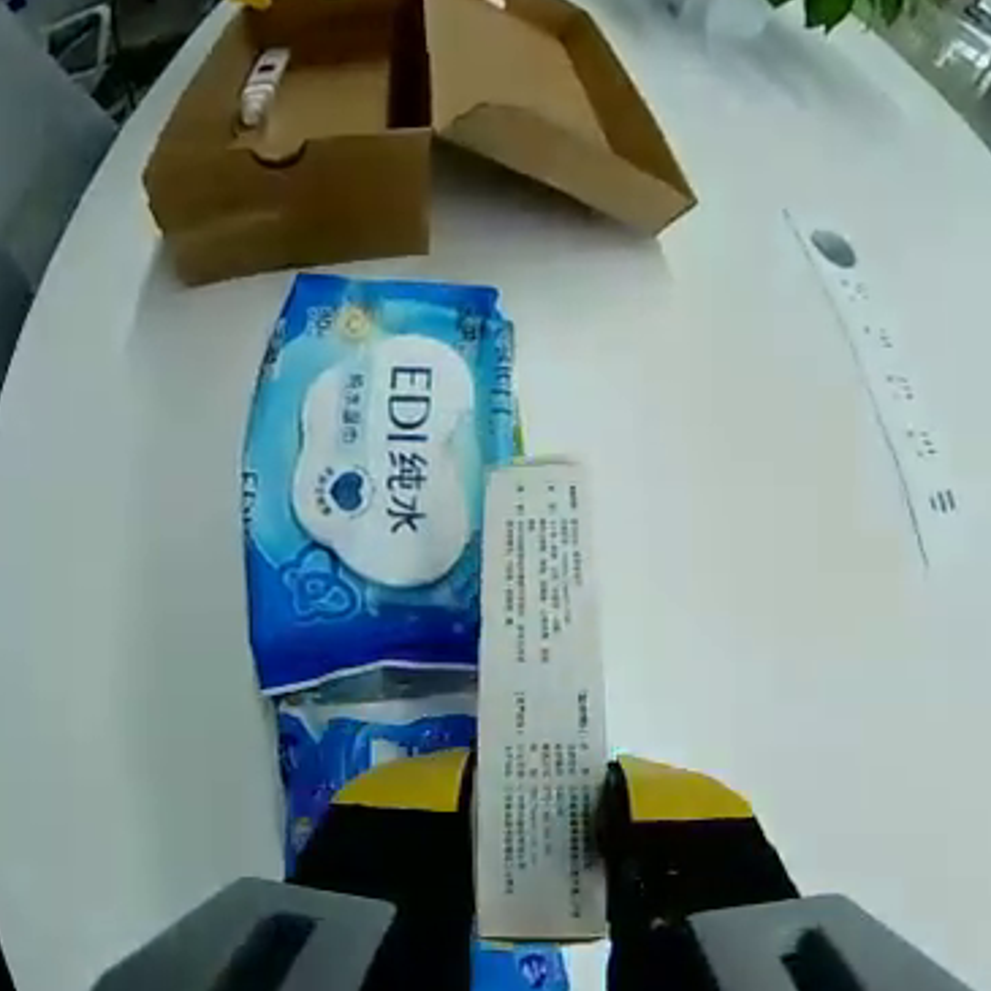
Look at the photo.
Judging by the image, how wide do you think the white carton is? I need it in cm.
2.5 centimeters
please estimate depth for the cardboard shoe box
I need it in cm.
The cardboard shoe box sits about 29.5 centimeters away.
the depth at the blue soft pack at 384,416? I need it in cm.
Its depth is about 23.2 centimeters.
